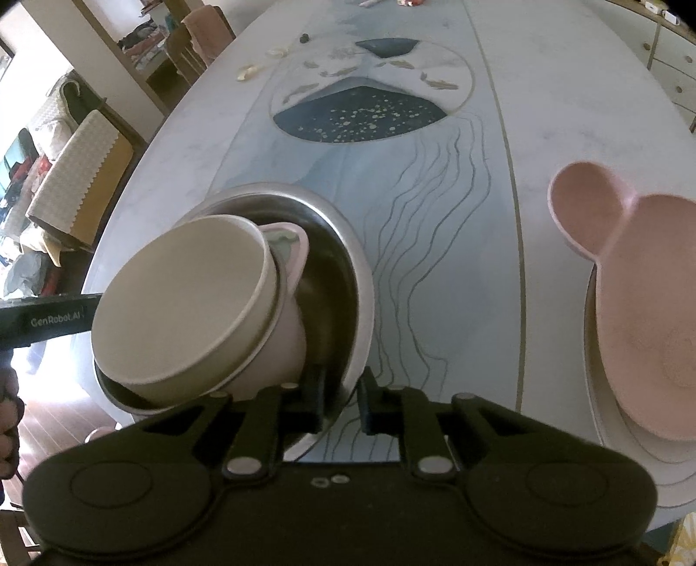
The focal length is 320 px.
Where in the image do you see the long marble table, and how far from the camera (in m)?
(565,100), 0.239 m

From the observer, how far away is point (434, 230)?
226 millimetres

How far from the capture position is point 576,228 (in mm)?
147

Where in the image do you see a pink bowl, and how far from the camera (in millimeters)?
[286, 278], 145 millimeters

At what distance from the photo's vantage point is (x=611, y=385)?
0.116m

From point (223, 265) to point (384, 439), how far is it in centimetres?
13.5

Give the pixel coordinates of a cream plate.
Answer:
[609, 418]

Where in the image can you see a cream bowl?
(182, 304)

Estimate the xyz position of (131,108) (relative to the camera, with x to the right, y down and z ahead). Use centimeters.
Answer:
(-136.7, -121.4, 151.0)

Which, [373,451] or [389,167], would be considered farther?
[389,167]

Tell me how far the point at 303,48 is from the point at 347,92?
18.7cm

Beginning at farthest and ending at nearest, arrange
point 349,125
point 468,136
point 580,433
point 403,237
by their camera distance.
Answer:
point 349,125
point 468,136
point 403,237
point 580,433

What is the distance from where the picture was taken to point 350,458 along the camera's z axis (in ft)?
0.601

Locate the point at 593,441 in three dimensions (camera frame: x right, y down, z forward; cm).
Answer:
(16.0, 9.3, 14.3)

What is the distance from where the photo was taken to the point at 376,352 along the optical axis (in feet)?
0.673

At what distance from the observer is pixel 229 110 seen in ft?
1.207

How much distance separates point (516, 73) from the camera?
0.883 ft

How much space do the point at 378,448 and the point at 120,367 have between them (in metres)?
0.150

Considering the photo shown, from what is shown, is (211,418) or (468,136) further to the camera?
(468,136)

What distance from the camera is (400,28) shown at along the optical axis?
14.15 inches

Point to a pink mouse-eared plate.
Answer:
[640, 296]

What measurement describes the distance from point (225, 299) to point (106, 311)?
7.6 centimetres

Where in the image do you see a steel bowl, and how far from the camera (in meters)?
(348, 243), 0.156 meters
